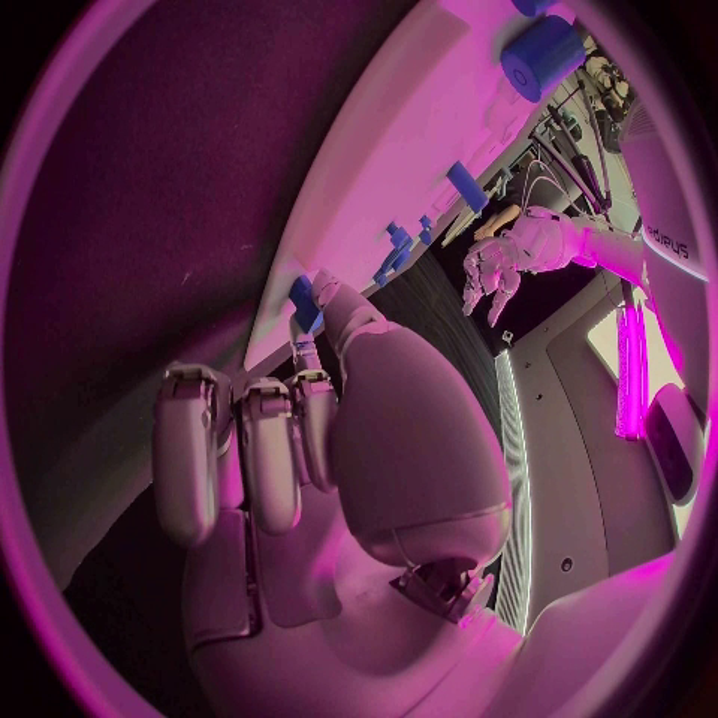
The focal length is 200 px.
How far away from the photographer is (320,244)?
0.288 ft

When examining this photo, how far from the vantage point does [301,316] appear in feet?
0.427

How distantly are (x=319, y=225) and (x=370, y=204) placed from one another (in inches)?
1.22

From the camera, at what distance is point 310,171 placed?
0.070 metres

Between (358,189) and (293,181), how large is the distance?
0.027m

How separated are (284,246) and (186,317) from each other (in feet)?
0.182

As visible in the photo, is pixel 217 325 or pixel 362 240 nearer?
pixel 217 325

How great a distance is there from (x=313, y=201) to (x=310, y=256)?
2.2 centimetres

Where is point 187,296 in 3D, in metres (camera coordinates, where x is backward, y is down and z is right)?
(-0.066, -0.021, -0.069)

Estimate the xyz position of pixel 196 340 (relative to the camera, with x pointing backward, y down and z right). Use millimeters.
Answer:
(-89, -8, -84)

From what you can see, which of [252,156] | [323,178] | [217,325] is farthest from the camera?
[217,325]

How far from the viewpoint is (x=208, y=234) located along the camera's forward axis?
2.22 inches

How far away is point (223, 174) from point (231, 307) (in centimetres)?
6.5

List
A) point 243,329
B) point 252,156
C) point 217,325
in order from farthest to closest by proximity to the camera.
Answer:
1. point 243,329
2. point 217,325
3. point 252,156

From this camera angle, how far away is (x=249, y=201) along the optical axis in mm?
61

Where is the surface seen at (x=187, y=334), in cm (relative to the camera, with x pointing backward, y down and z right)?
(-8.0, -1.0, -8.2)

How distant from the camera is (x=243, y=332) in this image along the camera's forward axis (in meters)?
0.130

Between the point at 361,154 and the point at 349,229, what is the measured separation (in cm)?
3.9

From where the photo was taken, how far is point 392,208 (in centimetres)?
12.0

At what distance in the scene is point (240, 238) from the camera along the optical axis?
0.232 ft

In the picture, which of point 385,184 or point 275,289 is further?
point 275,289

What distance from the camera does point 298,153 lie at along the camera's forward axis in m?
0.060

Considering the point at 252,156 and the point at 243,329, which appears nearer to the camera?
the point at 252,156
